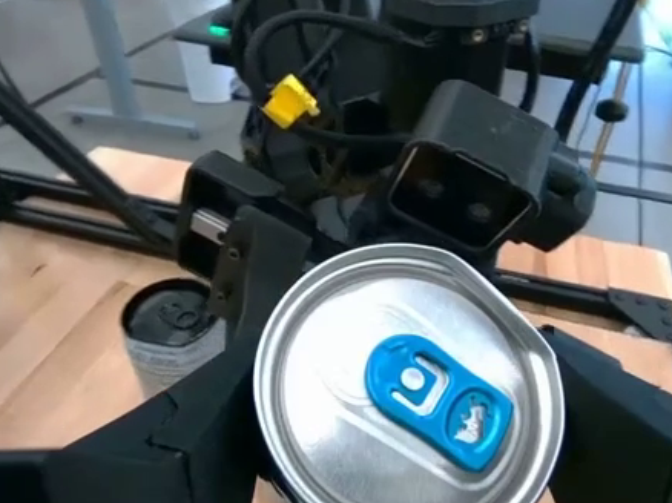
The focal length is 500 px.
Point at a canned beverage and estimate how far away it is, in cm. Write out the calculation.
Location: (410, 405)
Edges: (255, 388), (560, 388)
Apparent size = 560 - 255 = 305 px
Physical size: about 5.1 cm
Depth = focal length * physical size / apparent size = 500 * 5.1 / 305 = 8.4 cm
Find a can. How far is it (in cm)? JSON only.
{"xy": [175, 333], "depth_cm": 27.1}
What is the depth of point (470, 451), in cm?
7.9
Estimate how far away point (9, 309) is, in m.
0.482
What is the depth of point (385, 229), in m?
0.181
